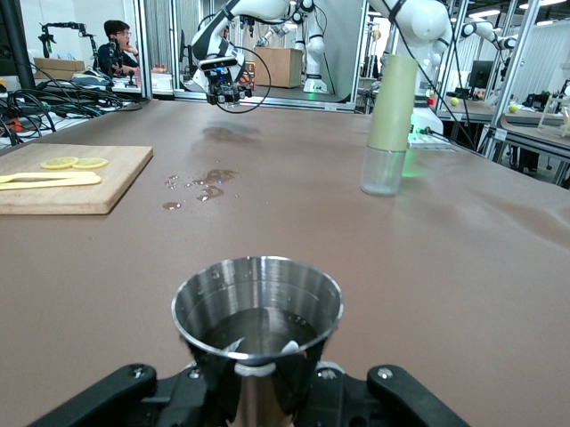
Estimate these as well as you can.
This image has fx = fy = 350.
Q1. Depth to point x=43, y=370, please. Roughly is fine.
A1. Depth: 24 centimetres.

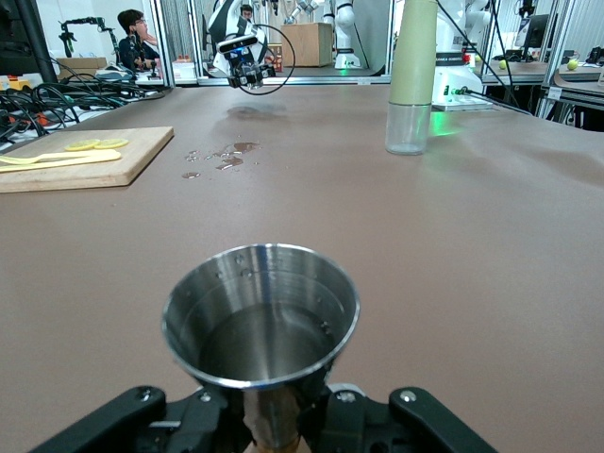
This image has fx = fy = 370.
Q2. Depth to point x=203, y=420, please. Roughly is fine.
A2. Depth: 10 centimetres.

